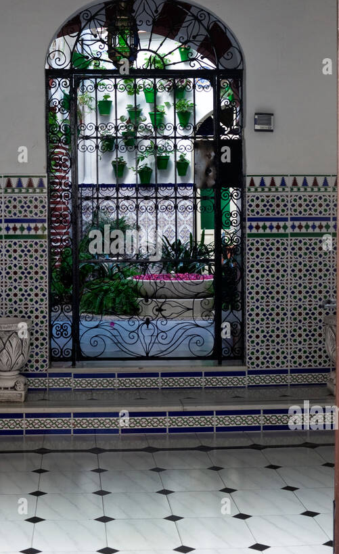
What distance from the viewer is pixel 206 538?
4.10 m

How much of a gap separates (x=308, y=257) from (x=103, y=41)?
7.70 ft

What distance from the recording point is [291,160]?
6682mm

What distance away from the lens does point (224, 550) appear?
394cm

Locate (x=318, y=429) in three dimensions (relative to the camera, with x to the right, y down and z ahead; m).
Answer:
(1.06, 1.09, 6.09)

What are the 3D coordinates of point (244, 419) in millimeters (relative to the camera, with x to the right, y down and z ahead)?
(534, 1014, 6066)

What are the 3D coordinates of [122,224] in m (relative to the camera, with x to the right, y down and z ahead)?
(-0.39, -0.43, 6.91)

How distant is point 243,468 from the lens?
525 cm

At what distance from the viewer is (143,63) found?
6.77m

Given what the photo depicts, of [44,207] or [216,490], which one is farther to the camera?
[44,207]

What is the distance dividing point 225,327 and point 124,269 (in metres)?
0.96

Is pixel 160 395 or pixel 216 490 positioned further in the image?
pixel 160 395

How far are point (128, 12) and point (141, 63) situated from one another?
1.34ft

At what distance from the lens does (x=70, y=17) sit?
6483mm

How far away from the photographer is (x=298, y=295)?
6.73m

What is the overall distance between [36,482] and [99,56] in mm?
3425

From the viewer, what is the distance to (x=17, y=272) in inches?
254

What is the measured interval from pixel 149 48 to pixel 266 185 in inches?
56.4

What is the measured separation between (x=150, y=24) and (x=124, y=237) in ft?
5.61

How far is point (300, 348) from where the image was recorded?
22.0 feet
